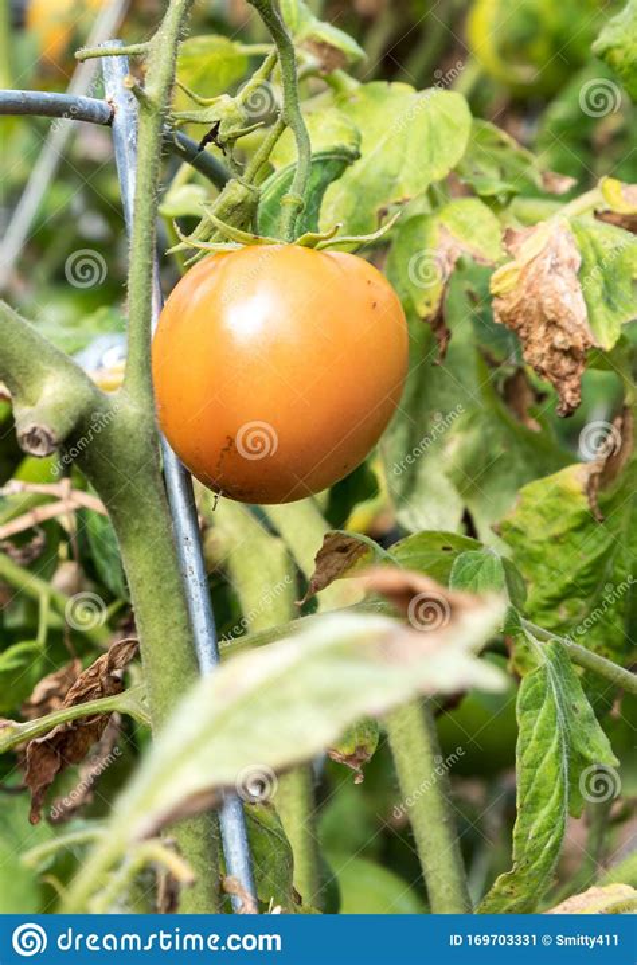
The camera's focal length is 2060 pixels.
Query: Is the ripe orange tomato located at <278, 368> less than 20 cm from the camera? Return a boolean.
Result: False
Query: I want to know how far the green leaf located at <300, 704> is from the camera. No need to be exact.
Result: The camera is 37 cm from the green leaf located at <300, 704>.
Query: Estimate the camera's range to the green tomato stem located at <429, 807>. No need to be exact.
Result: It's 69 cm away.
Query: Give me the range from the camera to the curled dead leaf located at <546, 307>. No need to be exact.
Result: I'd say 64 cm.
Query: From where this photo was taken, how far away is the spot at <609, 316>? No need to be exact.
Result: It's 64 cm away.
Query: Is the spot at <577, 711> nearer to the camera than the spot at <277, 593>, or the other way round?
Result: The spot at <577, 711>, I think.
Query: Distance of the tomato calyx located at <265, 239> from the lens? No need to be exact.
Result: Roughly 56 cm from the viewpoint.
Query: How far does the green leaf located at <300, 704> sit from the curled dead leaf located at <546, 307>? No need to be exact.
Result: Estimated: 30 cm.
